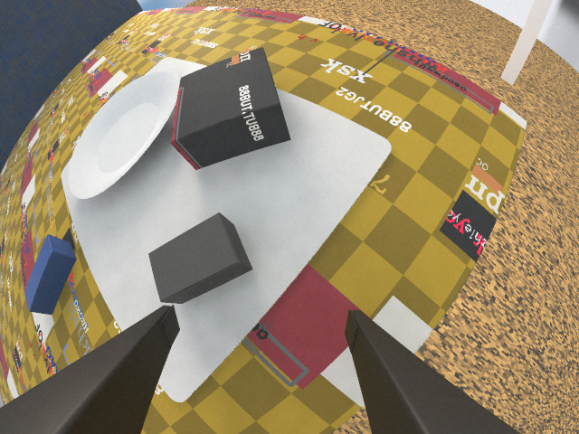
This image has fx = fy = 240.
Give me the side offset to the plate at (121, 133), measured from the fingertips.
16.8 centimetres to the left
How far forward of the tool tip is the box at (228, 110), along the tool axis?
5.9 centimetres
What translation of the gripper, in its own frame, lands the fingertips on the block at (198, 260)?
3.3 centimetres to the left, 2.5 centimetres up and 2.0 centimetres forward
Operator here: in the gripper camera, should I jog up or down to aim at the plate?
Up
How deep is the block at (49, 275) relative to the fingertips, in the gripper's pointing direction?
4.3 centimetres
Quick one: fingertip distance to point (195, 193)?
10.4 centimetres
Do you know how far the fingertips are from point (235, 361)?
4.0 centimetres
